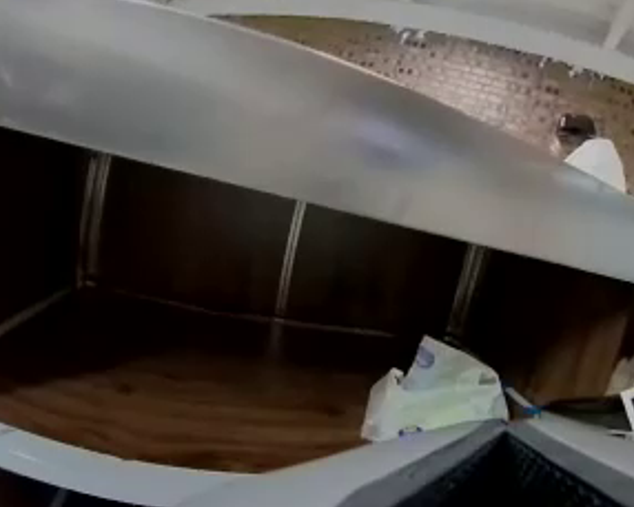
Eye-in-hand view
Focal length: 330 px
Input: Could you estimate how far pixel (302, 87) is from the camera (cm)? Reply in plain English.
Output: Pixel (302, 87) lies at roughly 17.5 centimeters from the camera.
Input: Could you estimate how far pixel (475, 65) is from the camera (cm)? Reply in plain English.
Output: Pixel (475, 65) lies at roughly 207.5 centimeters from the camera.
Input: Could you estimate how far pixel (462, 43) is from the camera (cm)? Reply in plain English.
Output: Pixel (462, 43) lies at roughly 211.5 centimeters from the camera.
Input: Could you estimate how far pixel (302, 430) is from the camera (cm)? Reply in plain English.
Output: Pixel (302, 430) lies at roughly 34.4 centimeters from the camera.
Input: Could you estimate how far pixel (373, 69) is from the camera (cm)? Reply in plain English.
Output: Pixel (373, 69) lies at roughly 241.1 centimeters from the camera.
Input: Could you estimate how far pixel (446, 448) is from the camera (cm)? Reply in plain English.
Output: Pixel (446, 448) lies at roughly 8.0 centimeters from the camera.
